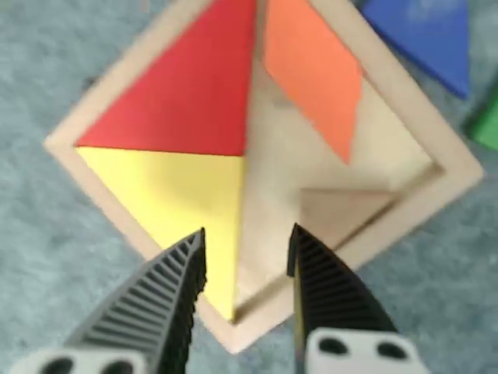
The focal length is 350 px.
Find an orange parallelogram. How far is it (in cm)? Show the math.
Pixel: (310, 74)
Edge pixels: (289, 97), (346, 49)
Span in pixels = sqrt((346 - 289)**2 + (97 - 49)**2) = 75 px
True span ~ 2.5 cm
Distance from the camera = focal length * true span / span in pixels = 350 * 2.5 / 75 = 11.7 cm
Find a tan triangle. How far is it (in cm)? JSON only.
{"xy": [341, 211], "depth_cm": 13.8}
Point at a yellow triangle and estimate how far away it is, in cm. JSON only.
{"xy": [178, 195], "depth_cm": 14.3}
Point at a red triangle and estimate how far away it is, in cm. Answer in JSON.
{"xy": [187, 102], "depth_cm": 13.5}
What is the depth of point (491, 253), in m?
0.135
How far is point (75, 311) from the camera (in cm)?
17.2
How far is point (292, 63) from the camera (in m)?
0.125
